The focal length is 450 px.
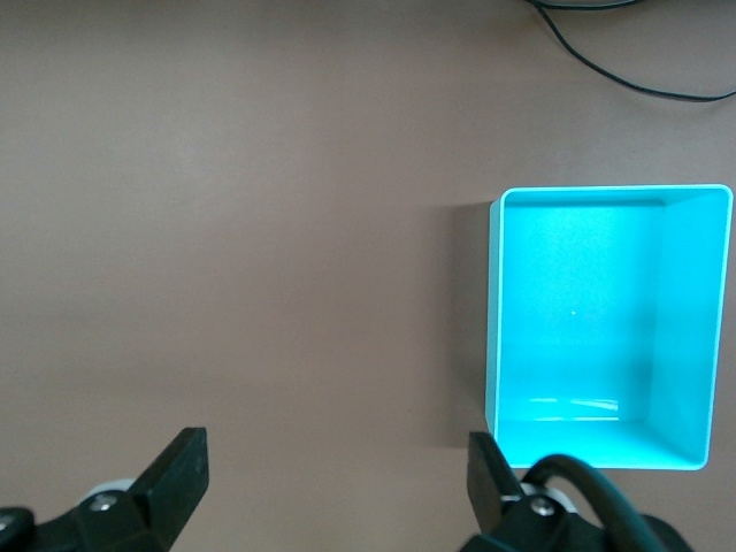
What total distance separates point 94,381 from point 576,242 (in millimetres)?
692

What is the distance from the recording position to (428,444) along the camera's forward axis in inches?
24.36

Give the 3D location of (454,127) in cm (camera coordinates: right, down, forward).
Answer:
(10.6, -19.1, 56.1)

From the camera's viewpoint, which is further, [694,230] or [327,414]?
[327,414]

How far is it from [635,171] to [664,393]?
11.18 inches

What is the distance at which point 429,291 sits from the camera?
1.938 feet

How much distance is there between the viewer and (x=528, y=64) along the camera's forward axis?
1.792ft

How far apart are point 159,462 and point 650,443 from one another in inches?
23.57

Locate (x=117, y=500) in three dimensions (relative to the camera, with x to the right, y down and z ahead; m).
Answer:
(-0.062, 0.054, 0.107)

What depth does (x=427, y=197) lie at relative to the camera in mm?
575

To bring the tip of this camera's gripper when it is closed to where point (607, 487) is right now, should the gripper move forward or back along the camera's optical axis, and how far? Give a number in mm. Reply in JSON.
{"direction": "back", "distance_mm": 59}

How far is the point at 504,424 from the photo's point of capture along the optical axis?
0.595m

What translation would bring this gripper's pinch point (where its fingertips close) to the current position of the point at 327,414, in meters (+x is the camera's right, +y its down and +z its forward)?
(-0.050, 0.131, 0.458)

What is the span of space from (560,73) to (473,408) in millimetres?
447

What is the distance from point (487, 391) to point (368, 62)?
0.442 metres

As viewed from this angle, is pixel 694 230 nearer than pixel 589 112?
Yes

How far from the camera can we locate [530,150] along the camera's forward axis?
55.9 cm

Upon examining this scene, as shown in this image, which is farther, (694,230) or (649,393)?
(649,393)

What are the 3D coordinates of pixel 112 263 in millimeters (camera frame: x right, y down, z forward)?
(-357, -19, 611)

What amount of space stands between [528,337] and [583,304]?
0.083m

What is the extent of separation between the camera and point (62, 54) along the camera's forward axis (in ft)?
1.893

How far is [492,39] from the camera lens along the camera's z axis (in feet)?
1.787

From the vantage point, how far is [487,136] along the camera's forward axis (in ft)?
1.838

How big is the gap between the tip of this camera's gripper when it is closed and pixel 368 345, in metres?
0.442

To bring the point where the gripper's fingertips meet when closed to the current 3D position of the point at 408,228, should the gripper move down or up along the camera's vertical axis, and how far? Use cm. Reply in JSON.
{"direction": "up", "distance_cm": 12.4}
